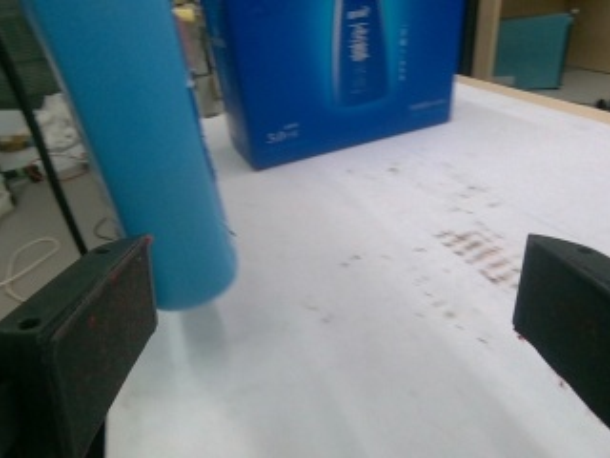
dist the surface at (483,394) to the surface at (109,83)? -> 22.4 cm
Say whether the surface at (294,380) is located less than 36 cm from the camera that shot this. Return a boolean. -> true
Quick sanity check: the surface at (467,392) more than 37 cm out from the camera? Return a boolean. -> false
